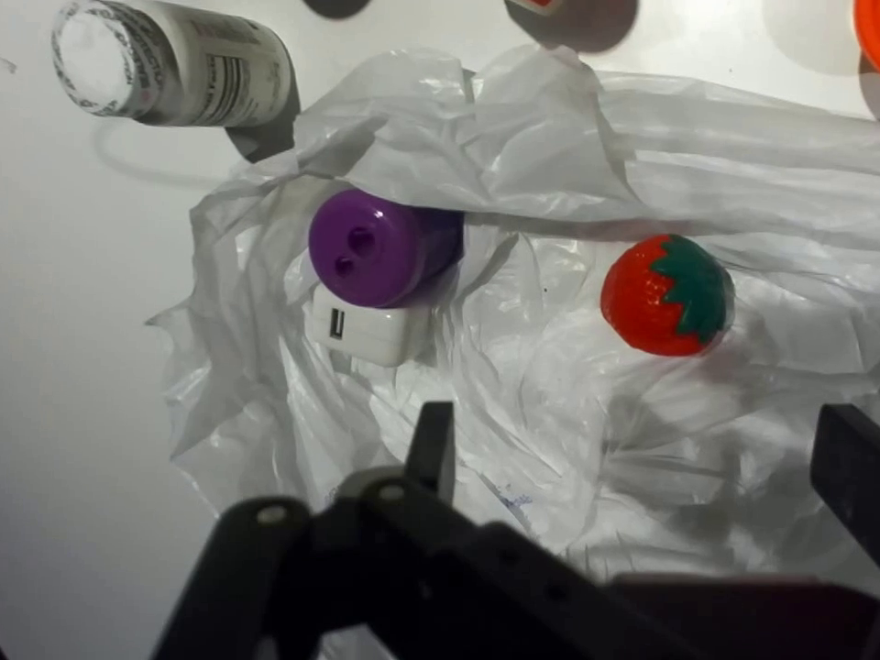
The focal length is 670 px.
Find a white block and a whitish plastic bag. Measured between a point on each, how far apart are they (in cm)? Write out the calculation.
White block: pixel (368, 335), depth ~ 28.0 cm
Whitish plastic bag: pixel (526, 147), depth ~ 22.1 cm
Gap across the image ~ 8.9 cm
Depth gap = 28.0 - 22.1 = 5.9 cm
Straight-line distance = sqrt(gap across the image**2 + depth gap**2) = sqrt(8.9**2 + 5.9**2) = 10.7 cm
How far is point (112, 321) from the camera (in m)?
0.402
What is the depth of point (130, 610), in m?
0.489
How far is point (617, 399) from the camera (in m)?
0.294
